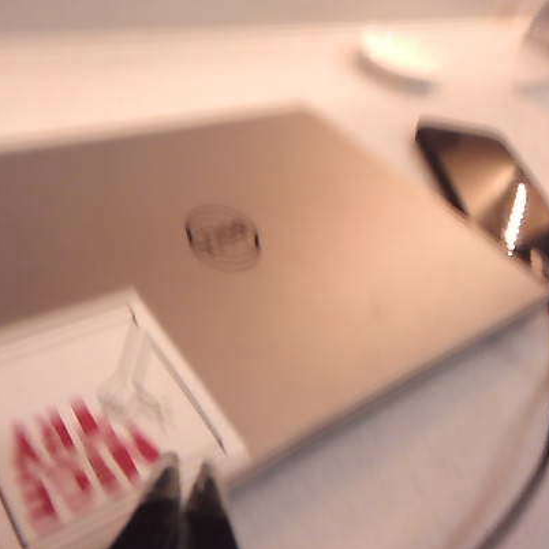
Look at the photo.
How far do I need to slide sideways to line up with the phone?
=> Looks like 0.187m right.
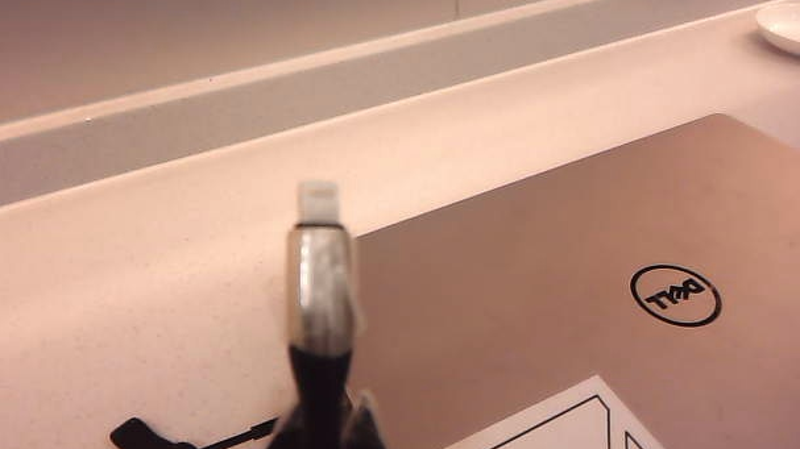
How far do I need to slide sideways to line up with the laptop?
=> Looks like 0.102m right.
